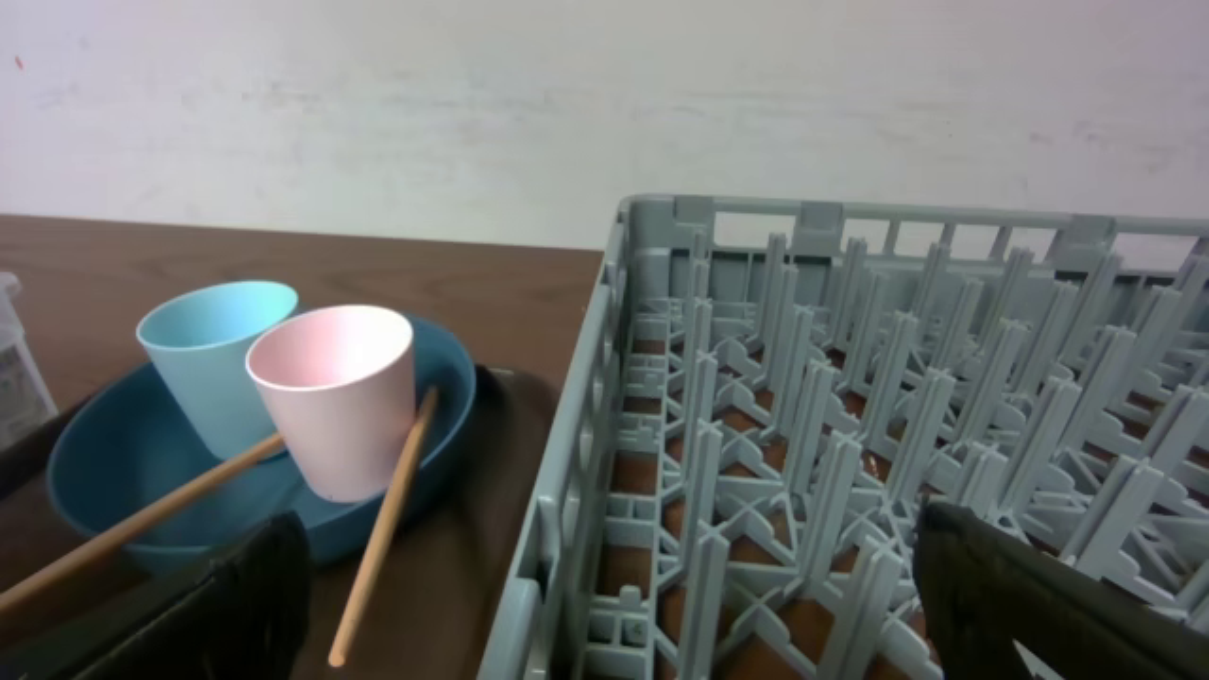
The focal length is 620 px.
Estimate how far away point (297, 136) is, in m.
0.613
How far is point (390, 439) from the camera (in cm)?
30.1
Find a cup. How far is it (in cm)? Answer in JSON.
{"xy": [333, 359], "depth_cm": 32.8}
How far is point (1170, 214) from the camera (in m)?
0.539
